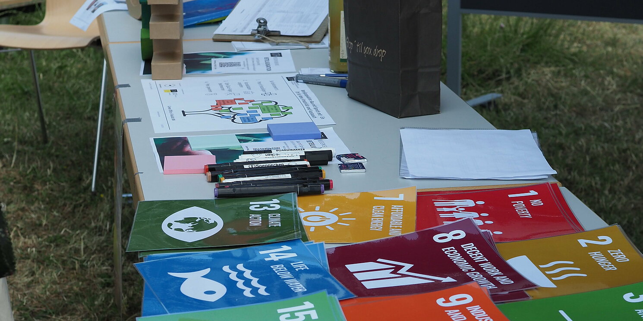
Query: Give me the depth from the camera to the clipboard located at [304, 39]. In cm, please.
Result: Around 179.6 cm
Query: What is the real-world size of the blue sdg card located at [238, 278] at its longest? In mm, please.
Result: Around 199 mm
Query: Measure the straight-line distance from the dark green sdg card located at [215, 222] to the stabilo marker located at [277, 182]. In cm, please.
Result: Around 11.1 cm
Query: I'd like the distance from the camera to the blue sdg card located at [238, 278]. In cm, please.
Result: Around 95.7 cm
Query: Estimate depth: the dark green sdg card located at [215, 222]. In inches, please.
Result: Around 41.9 in
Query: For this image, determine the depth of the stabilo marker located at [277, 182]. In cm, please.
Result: Around 114.1 cm
